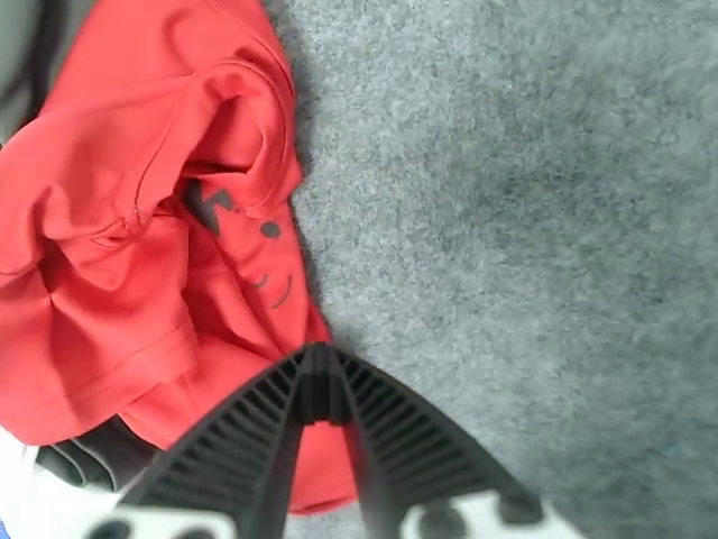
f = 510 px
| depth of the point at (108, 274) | 217 mm |
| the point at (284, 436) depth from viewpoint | 99 mm |
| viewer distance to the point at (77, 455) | 225 mm |
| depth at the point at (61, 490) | 227 mm |
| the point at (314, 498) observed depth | 224 mm |
